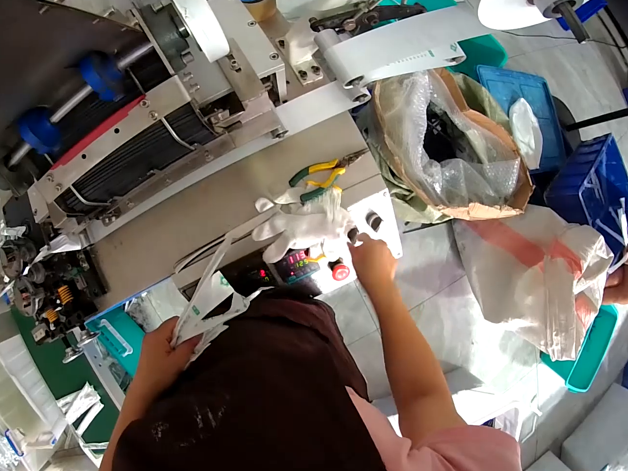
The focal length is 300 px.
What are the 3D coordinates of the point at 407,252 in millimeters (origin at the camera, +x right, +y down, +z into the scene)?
(371, 63, 1147)

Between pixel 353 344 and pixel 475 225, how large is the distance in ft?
2.20

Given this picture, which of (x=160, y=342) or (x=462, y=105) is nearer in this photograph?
(x=160, y=342)

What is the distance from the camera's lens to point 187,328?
31.7 centimetres

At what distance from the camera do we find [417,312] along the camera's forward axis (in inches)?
43.87

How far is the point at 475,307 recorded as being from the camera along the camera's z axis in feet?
3.84

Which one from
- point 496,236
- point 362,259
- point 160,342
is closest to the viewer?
point 160,342

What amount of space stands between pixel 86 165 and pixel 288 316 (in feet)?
1.18

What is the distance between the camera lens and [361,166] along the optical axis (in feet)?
1.76

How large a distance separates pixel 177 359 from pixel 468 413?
43.62 inches

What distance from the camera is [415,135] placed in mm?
603

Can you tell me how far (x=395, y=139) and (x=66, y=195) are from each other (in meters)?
0.66

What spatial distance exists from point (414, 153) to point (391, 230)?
0.18 meters

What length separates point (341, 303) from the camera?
1.11 metres

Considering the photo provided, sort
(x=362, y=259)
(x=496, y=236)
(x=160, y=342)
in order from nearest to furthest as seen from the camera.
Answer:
(x=160, y=342), (x=362, y=259), (x=496, y=236)

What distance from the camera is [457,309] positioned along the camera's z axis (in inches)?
45.62

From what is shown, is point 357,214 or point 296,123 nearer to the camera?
point 296,123

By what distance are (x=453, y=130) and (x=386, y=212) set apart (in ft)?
1.42

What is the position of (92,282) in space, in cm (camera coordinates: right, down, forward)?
(-46.0, 8.9, 49.7)

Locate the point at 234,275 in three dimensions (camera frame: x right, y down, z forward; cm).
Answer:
(-15.0, 7.6, 55.2)

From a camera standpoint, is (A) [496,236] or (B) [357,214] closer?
(B) [357,214]

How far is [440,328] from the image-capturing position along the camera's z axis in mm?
1104

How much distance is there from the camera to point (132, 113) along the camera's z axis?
0.29 m
